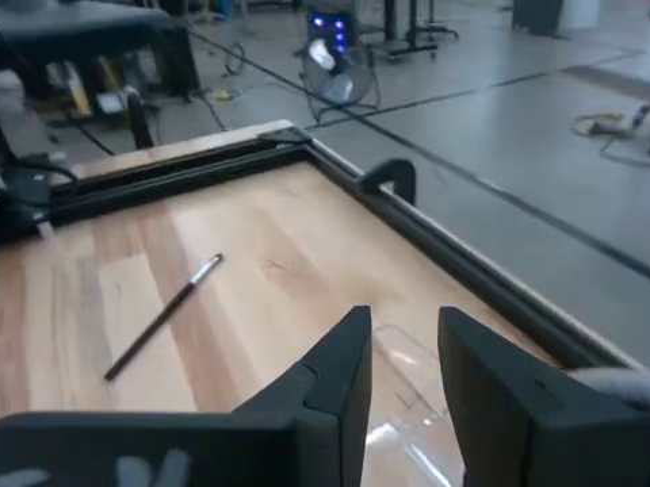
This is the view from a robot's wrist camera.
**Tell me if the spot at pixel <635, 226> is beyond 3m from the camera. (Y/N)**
N

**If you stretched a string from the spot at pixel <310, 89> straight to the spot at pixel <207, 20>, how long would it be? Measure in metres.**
2.821m

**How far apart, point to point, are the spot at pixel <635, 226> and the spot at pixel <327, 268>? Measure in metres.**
2.001m

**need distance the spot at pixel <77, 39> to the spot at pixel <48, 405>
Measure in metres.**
0.759m

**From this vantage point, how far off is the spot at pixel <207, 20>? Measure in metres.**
5.295m

